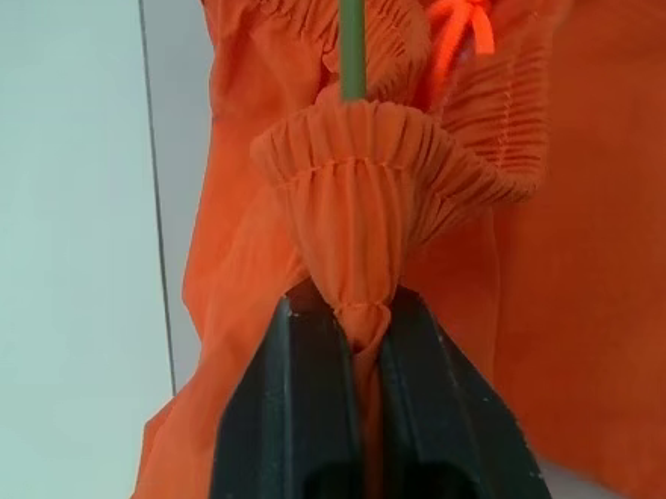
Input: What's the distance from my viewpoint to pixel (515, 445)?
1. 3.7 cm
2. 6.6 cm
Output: 2
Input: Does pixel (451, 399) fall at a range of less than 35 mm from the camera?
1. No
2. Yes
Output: 1
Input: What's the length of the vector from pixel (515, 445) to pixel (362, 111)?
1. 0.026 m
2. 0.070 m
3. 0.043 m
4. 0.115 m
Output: 3
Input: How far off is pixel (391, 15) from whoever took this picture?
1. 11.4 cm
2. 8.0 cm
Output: 1
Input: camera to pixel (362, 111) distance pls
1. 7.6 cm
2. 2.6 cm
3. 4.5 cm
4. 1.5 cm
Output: 1
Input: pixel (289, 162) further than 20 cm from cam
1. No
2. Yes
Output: 1
